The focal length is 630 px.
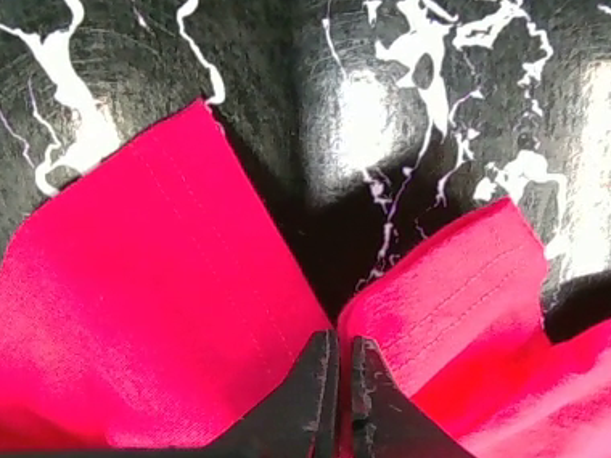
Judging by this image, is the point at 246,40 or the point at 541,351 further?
the point at 541,351

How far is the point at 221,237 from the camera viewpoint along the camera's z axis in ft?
0.586

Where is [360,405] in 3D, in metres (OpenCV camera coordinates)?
(0.009, 0.028, 0.097)

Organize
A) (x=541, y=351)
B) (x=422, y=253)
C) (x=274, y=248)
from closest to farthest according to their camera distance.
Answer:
1. (x=422, y=253)
2. (x=274, y=248)
3. (x=541, y=351)

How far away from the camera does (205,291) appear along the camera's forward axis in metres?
0.178

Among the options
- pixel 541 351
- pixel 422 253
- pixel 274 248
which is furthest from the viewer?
pixel 541 351

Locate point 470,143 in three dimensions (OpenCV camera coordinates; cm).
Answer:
(5.0, -2.6, 18.8)

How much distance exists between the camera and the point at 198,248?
0.179 m

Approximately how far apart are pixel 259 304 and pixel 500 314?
70mm

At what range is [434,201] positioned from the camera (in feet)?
0.634

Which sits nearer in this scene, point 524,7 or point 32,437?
point 524,7

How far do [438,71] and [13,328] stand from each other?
0.144 metres

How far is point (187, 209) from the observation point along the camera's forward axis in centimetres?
17.9

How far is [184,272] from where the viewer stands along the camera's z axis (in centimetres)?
17.9

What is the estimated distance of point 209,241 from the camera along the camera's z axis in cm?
17.9

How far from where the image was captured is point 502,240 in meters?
0.165

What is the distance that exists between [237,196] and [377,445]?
11.0 cm

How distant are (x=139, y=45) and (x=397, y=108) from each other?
0.073 meters

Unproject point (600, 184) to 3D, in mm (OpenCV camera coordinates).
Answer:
(95, -15, 195)

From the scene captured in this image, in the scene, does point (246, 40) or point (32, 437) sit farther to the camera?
point (32, 437)

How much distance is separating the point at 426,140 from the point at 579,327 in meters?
0.090

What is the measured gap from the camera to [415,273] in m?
0.156
